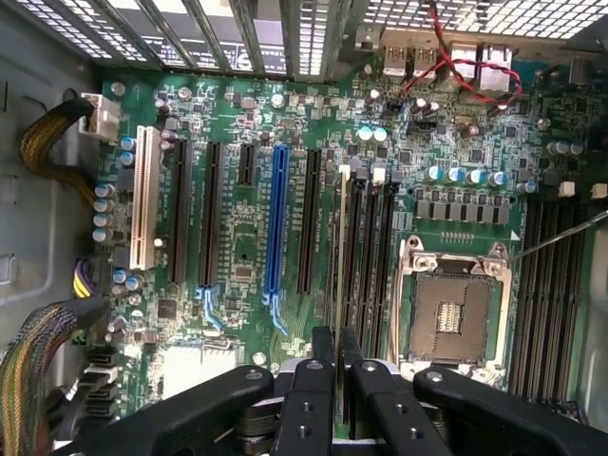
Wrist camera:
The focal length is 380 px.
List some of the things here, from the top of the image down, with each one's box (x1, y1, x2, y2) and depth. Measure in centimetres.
1. green motherboard: [104, 61, 604, 416]; 23.5 cm
2. multicolored cable bundle: [20, 98, 95, 206]; 16.4 cm
3. white expansion slot: [130, 125, 161, 270]; 21.8 cm
4. black expansion slot: [167, 140, 193, 284]; 22.4 cm
5. black memory slot: [200, 142, 224, 288]; 22.6 cm
6. black expansion slot: [238, 144, 256, 186]; 22.4 cm
7. blue expansion slot: [263, 145, 290, 335]; 22.7 cm
8. black memory slot: [297, 148, 322, 294]; 22.7 cm
9. black memory slot: [343, 177, 366, 326]; 22.5 cm
10. black memory slot: [356, 184, 380, 356]; 23.4 cm
11. black expansion slot: [509, 199, 586, 401]; 24.0 cm
12. multicolored cable bundle: [73, 259, 96, 298]; 19.9 cm
13. multicolored cable bundle: [0, 303, 77, 456]; 15.9 cm

